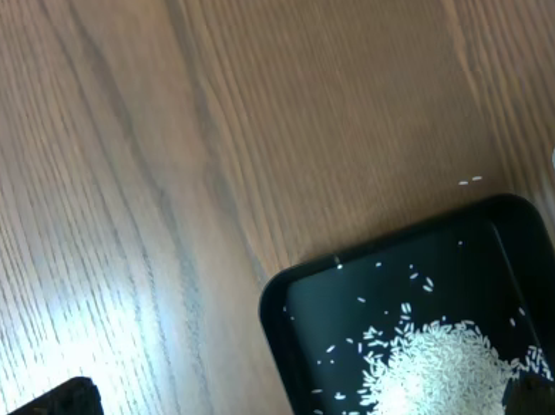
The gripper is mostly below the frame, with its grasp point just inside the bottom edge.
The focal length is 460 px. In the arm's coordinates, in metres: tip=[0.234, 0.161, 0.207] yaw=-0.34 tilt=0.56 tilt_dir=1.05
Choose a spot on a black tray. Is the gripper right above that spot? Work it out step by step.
Black tray: pixel (483, 250)
Where the gripper would land: (263, 317)
Error right in the image ≈ 0.152 m
Error up in the image ≈ 0.046 m
Image right, in the arm's axes = (cos(yaw), sin(yaw)) = (cos(-0.34), sin(-0.34)) = (0.943, -0.333)
Image up, in the arm's axes = (-sin(yaw), cos(yaw)) = (0.333, 0.943)
Move = error right * image right + error up * image up = 0.152 * (0.943, -0.333) + 0.046 * (0.333, 0.943) = (0.159, -0.007) m
New position = tip + move = (0.234, 0.161) + (0.159, -0.007) = (0.393, 0.154) m
Distance to move = sqrt(0.159^2 + (-0.007)^2) = 0.159 m
Lined up (within 0.02 m)? 0.159 >= 0.02, so no
